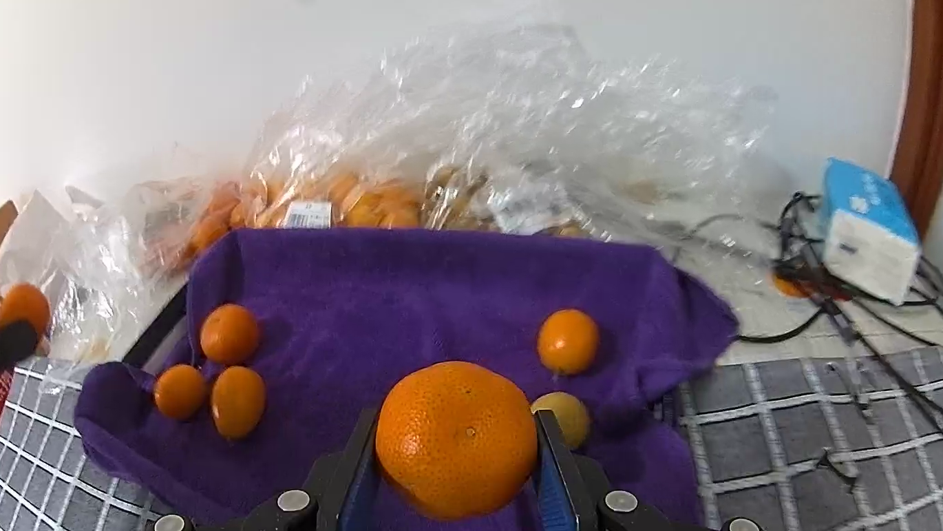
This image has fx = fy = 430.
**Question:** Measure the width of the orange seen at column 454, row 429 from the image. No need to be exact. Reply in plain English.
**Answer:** The span of the orange seen at column 454, row 429 from edge to edge is 0.04 m.

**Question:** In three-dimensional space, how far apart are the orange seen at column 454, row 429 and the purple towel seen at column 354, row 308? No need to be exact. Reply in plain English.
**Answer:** The orange seen at column 454, row 429 and the purple towel seen at column 354, row 308 sit about 0.19 m from each other.

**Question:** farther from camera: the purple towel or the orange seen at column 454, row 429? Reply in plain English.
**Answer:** Of the purple towel and the orange seen at column 454, row 429, the one sitting further away is the purple towel.

